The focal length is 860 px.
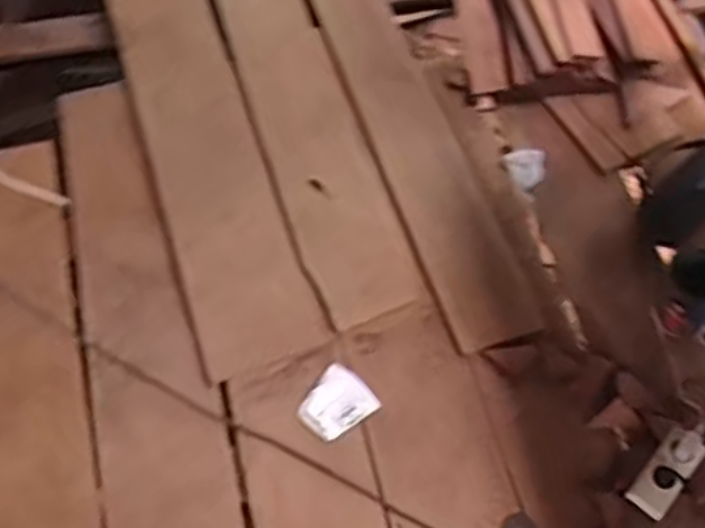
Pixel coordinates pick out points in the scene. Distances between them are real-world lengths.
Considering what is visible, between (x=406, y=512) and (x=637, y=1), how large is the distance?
1.20 m

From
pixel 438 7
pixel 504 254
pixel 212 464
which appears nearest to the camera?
pixel 212 464

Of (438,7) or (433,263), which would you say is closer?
(433,263)

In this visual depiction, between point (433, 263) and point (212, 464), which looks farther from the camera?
point (433, 263)

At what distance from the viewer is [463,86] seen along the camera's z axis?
1.75 meters

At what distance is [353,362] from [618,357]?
44.8 centimetres

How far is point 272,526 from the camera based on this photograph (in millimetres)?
1326

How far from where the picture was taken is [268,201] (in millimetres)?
1604

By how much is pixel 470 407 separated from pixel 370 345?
0.645ft

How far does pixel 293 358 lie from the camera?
1.46 metres

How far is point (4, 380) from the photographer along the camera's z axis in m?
1.45

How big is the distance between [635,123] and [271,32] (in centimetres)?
77.4

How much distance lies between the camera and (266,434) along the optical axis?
139.5cm

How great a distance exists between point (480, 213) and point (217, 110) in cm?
55.6

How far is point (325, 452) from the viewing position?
1.38m

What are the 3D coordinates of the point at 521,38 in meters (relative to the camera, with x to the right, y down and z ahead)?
(0.351, -0.470, 1.742)

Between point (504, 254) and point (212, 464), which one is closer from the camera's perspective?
point (212, 464)

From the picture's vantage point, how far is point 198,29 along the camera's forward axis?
5.938ft

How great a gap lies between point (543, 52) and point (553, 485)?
87.1 cm

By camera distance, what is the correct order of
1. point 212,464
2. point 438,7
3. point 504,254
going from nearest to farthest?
point 212,464 → point 504,254 → point 438,7

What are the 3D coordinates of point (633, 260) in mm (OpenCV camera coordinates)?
(489, -6, 1439)

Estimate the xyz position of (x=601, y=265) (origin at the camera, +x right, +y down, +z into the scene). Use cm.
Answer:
(43.5, 0.4, 145.4)

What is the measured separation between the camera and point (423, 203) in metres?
1.58
